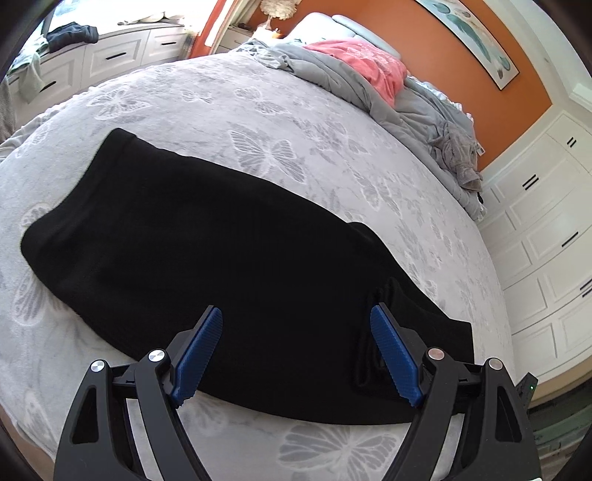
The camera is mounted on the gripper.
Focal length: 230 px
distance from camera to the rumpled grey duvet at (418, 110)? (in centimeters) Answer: Estimated at 108.1 cm.
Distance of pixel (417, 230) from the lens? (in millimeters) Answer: I'd estimate 473 mm.
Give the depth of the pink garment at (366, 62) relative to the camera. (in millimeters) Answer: Looks like 836 mm.
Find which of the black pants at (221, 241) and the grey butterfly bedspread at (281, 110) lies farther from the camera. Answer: That's the grey butterfly bedspread.
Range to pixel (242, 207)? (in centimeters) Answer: It's about 19.7 cm away.
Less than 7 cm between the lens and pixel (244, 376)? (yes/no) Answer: no
